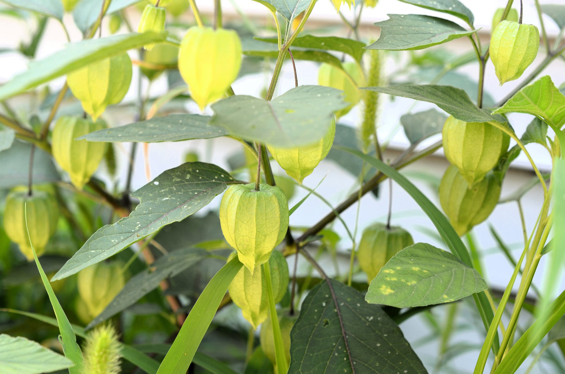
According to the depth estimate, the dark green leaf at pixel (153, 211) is 24.8 centimeters from the camera.
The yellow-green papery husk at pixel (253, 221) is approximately 2.7 centimeters in width.
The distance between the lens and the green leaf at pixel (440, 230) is 29.4 centimeters.
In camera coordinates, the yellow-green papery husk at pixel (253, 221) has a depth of 23.7 centimeters.
